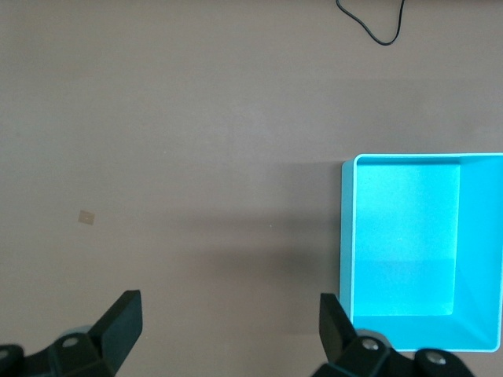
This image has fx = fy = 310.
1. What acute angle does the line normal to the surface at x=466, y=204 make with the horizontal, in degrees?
2
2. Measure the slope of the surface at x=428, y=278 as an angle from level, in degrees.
1
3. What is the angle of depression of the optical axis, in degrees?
86
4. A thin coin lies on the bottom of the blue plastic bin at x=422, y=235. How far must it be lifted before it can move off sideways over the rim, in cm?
9.4
